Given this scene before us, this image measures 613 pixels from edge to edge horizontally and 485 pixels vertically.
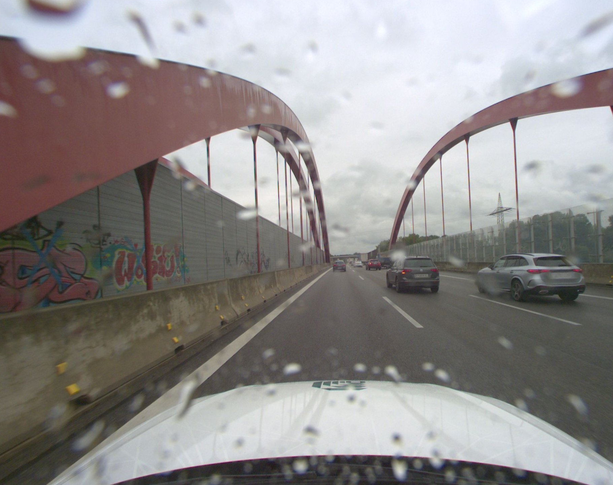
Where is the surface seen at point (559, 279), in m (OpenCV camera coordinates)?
(7.44, 1.07, 8.87)

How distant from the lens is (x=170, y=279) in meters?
11.0

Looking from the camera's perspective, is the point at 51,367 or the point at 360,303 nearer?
the point at 51,367

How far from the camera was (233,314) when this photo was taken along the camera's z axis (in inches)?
313

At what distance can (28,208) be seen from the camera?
435cm

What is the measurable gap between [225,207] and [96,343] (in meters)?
13.1

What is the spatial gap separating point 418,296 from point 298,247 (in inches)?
1181

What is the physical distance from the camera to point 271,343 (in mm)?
5930

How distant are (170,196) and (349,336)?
8.10 m

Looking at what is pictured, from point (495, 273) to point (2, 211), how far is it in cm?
1356

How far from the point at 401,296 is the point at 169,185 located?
30.8ft

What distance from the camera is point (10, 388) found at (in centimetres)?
290

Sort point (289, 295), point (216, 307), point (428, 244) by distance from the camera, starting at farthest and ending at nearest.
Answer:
point (428, 244) > point (289, 295) > point (216, 307)

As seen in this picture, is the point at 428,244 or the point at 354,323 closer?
the point at 354,323

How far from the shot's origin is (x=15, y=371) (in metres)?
2.99

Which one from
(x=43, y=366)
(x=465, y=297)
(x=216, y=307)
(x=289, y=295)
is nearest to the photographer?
(x=43, y=366)

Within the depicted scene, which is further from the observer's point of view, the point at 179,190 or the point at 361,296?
the point at 361,296

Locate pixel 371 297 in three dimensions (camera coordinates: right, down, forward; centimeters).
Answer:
(256, 213, 1245)

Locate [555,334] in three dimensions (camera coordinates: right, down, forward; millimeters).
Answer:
(4836, 1753, 5825)

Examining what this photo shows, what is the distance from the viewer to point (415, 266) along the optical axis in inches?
495

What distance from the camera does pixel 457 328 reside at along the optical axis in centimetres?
661

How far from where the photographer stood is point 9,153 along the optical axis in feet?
13.5

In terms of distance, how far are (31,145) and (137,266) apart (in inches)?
212
